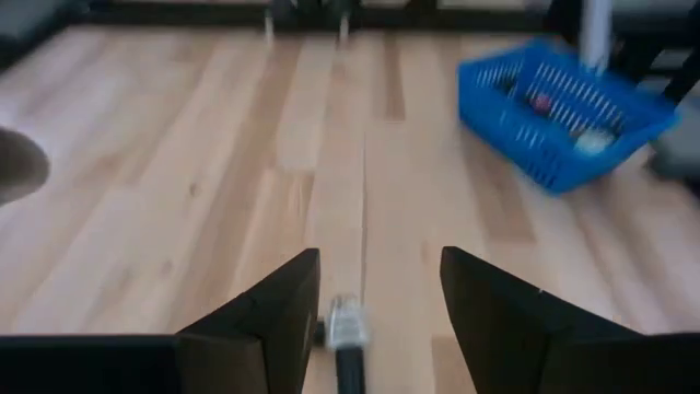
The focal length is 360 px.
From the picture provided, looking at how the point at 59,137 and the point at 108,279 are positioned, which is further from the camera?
the point at 59,137

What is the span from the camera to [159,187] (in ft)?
1.031

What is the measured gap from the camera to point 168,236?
0.913ft

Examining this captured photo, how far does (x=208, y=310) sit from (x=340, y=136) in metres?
0.211

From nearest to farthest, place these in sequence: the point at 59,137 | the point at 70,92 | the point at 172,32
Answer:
1. the point at 59,137
2. the point at 70,92
3. the point at 172,32

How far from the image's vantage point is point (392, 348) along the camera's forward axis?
0.734ft

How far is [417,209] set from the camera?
0.993 feet

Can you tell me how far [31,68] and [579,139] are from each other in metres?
0.657

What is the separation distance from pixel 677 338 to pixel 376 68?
0.476 meters

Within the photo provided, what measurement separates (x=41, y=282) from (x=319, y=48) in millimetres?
419

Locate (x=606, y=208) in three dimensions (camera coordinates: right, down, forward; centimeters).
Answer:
(22.3, 0.7, 30.8)

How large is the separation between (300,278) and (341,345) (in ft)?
0.491

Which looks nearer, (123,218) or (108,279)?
(108,279)

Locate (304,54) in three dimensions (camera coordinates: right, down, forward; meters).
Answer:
(-0.067, -0.206, 0.498)

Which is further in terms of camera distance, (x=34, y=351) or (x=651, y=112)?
(x=651, y=112)

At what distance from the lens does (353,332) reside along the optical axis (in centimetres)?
22.1

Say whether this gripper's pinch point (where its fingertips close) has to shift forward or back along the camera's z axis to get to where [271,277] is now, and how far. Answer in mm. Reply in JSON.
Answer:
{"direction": "back", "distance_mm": 27}

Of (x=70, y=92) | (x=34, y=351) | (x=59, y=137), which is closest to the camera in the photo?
(x=34, y=351)

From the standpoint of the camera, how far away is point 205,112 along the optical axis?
15.52 inches

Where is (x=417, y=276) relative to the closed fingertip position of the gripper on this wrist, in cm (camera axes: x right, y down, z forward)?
(3.7, 3.6, 15.0)

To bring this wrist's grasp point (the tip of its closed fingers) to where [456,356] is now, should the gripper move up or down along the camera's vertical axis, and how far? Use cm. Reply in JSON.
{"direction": "down", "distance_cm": 7.9}

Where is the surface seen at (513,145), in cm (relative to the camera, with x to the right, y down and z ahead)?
(14.3, -4.9, 31.3)

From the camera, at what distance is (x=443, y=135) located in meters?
0.375

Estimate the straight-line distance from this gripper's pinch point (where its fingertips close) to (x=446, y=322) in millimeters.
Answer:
150

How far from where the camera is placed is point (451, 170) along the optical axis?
33.7cm

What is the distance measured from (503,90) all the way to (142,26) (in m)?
0.539

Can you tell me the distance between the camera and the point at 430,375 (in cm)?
21.3
